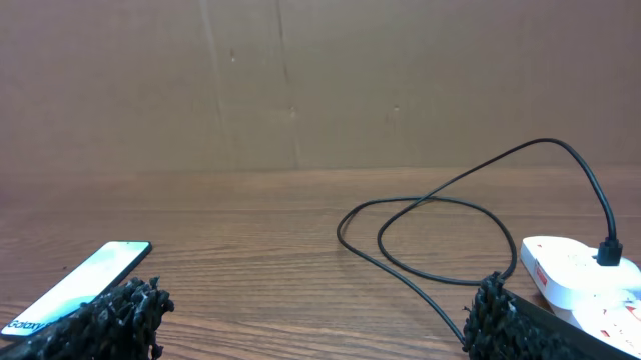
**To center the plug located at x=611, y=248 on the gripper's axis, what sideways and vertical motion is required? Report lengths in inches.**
9.1 in right / 3.3 in down

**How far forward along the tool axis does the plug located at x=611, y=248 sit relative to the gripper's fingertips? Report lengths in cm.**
13.9 cm

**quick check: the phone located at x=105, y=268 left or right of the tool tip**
left

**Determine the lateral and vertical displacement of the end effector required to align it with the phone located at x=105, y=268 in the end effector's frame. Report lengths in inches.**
10.7 in left / 8.0 in down

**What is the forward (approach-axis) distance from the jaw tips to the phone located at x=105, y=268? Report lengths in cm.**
25.2 cm

